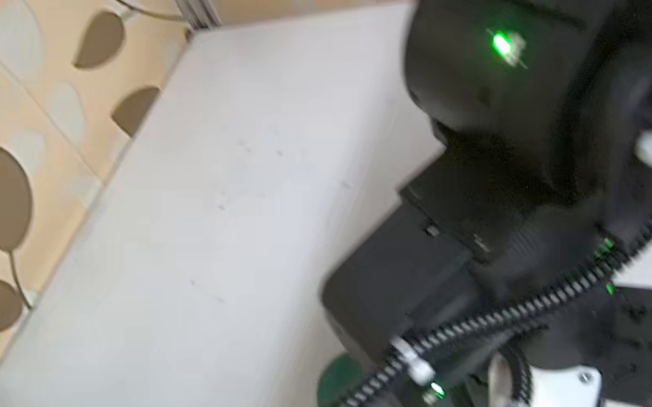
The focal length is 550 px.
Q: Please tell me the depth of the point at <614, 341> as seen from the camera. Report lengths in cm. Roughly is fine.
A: 26
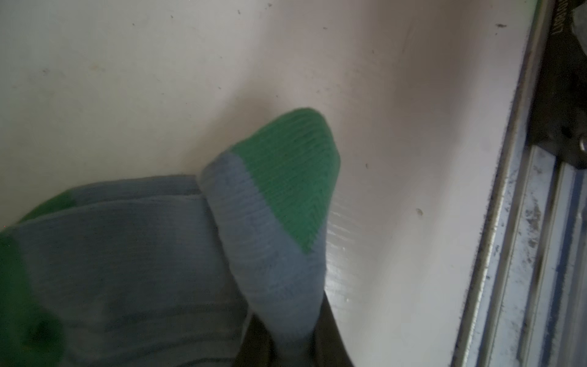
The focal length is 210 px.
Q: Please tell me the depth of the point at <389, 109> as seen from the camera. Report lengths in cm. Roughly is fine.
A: 13
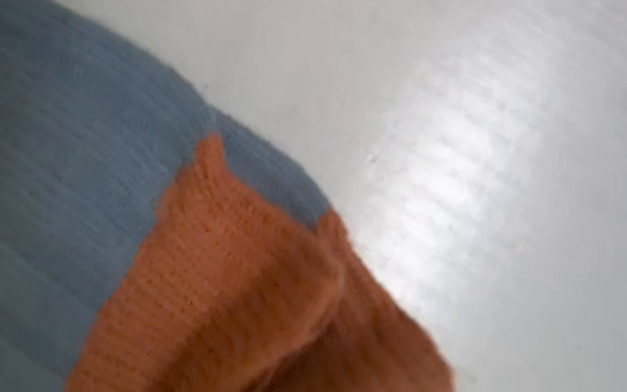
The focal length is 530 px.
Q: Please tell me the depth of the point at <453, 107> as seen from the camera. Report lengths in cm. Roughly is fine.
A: 11
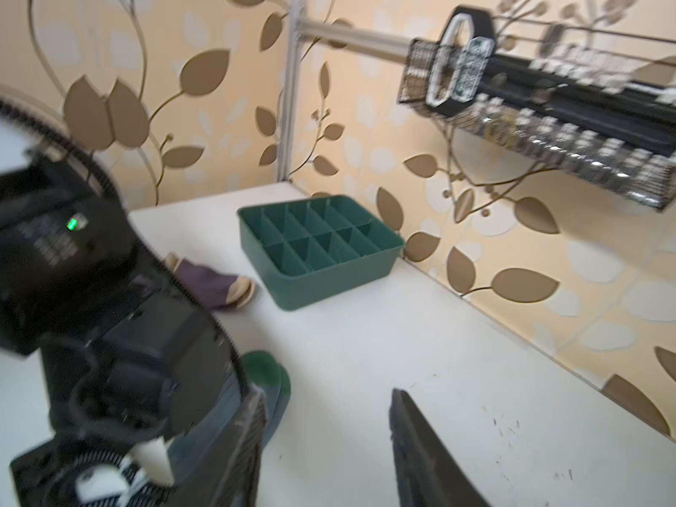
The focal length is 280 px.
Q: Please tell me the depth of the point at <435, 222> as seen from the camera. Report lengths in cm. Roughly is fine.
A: 67
